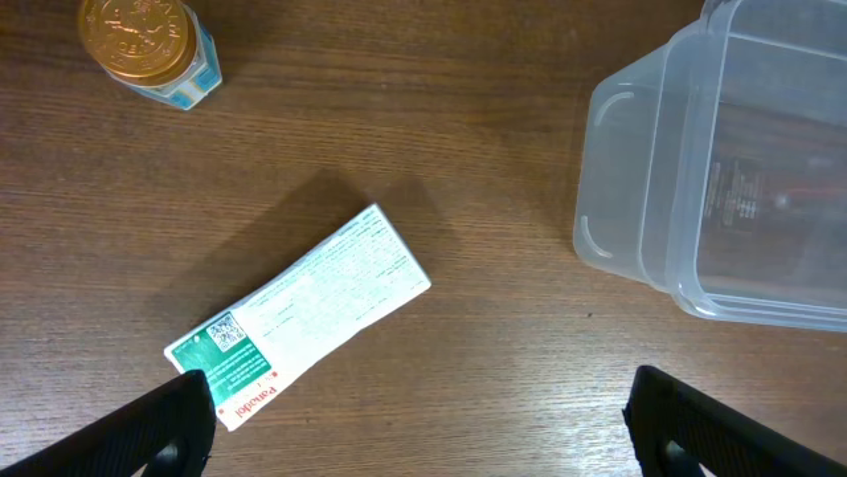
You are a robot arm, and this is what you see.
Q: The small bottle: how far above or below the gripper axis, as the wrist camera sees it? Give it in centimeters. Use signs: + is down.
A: -6.9
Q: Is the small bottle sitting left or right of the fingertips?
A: left
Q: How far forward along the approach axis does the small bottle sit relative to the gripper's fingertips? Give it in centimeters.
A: 11.0
